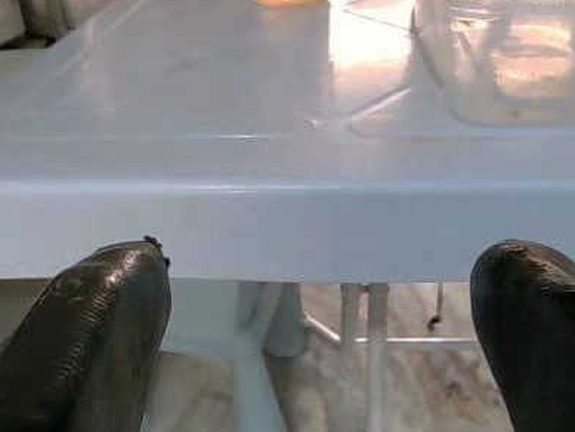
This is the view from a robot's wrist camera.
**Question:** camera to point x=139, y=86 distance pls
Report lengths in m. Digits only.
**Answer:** 0.300

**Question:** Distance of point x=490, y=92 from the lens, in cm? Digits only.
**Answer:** 24.0

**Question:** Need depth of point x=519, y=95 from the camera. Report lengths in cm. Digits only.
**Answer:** 23.9

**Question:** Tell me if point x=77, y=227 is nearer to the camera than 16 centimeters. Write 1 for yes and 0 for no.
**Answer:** 0

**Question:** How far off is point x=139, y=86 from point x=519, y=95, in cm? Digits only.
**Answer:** 17.6

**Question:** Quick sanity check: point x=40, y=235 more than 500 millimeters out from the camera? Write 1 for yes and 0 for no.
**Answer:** 0

